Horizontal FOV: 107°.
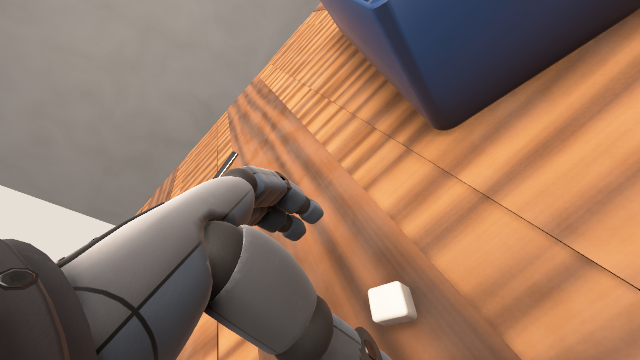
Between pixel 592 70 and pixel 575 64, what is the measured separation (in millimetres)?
13

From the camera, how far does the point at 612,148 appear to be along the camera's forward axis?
14.2 cm

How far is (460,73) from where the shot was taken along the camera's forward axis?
7.23 inches

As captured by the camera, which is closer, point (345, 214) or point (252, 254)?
point (252, 254)

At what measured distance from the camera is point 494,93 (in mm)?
200

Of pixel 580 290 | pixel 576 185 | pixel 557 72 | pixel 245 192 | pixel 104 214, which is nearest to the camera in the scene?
pixel 245 192

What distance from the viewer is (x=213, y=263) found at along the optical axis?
2.48 inches

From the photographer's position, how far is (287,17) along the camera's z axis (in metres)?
2.331

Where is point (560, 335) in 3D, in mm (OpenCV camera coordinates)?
(120, 77, 119)

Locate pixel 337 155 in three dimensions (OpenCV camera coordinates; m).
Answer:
(0.023, -0.033, 0.318)

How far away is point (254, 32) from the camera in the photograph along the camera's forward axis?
90.52 inches

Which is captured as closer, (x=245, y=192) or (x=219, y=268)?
(x=219, y=268)

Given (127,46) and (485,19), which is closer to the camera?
(485,19)

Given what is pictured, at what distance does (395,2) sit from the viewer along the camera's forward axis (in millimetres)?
147

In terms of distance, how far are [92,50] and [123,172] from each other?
1143 millimetres

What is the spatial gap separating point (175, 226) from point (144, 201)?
3.337 m

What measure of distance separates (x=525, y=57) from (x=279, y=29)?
2640 millimetres

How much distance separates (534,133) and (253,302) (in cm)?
21.6

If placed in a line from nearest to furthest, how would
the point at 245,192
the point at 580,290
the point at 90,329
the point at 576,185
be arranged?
1. the point at 90,329
2. the point at 245,192
3. the point at 580,290
4. the point at 576,185

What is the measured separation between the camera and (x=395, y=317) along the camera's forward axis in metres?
0.154

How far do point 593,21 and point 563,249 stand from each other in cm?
16.8

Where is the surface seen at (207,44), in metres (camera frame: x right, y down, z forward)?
(-1.044, -1.257, 2.220)

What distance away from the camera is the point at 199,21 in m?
2.119
